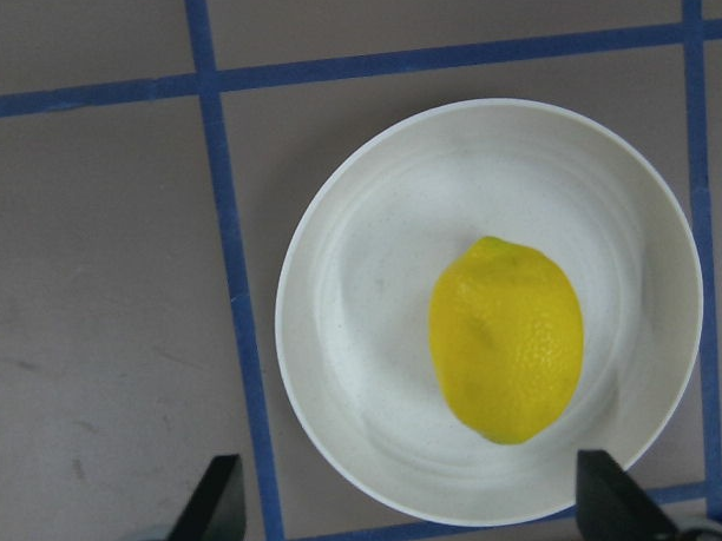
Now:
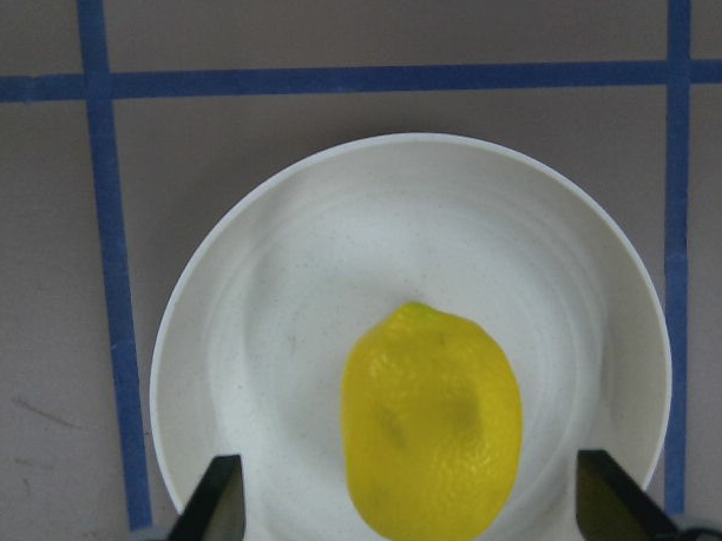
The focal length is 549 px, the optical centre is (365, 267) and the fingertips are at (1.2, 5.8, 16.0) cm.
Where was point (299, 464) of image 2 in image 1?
[391, 388]
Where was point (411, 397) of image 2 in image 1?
[495, 307]
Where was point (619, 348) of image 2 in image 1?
[657, 270]
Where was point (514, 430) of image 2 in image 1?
[578, 330]
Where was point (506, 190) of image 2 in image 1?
[554, 142]
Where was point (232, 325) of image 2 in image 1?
[331, 274]
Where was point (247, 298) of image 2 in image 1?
[341, 251]
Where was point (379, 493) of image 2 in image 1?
[473, 387]
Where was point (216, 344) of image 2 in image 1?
[319, 291]
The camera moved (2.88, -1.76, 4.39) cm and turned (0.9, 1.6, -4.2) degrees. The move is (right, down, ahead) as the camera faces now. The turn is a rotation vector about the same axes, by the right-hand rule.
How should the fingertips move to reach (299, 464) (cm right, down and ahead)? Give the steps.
Same point in image 1: (391, 388)
Lens distortion: small
Without the rotation = (391, 388) rotated by (-0.9, -1.6, 4.2) degrees = (366, 398)
Parallax in x = 366 - 299 = 67 px
Pixels from centre = 366 - 365 = 1 px
Depth = (focal length · move right - pixels from centre · move ahead) / parallax = (549 · 2.88 - 1 · 4.39) / 67 = (1581.12 - 4.39) / 67 = 1576.73 / 67 = 23.5 cm
Right of the camera = (x - centre x) · depth / focal length = (299 - 365) · 23.5 / 549 = -2.8 cm
Down from the camera = (y - centre y) · depth / focal length = (464 - 267) · 23.5 / 549 = 8.4 cm
Offset = (right, down, depth) - fingertips = (-2.8, 8.4, 23.5) - (1.2, 5.8, 16.0) = (-4.0, 2.6, 7.5) cm
Between the fingers? no
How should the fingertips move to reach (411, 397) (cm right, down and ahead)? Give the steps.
Same point in image 1: (495, 307)
Lens distortion: small
Without the rotation = (495, 307) rotated by (-0.9, -1.6, 4.2) degrees = (476, 324)
Parallax in y = 324 - 397 = -73 px
Pixels from centre = 324 - 267 = 57 px
Depth = (focal length · move down - pixels from centre · move ahead) / parallax = (549 · (-1.76) - 57 · 4.39) / (-73) = (-966.24 - 250.23) / (-73) = -1216.47 / (-73) = 16.7 cm
Right of the camera = (x - centre x) · depth / focal length = (411 - 365) · 16.7 / 549 = 1.4 cm
Down from the camera = (y - centre y) · depth / focal length = (397 - 267) · 16.7 / 549 = 4.0 cm
Offset = (right, down, depth) - fingertips = (1.4, 4.0, 16.7) - (1.2, 5.8, 16.0) = (0.2, -1.8, 0.7) cm
Between the fingers? maybe
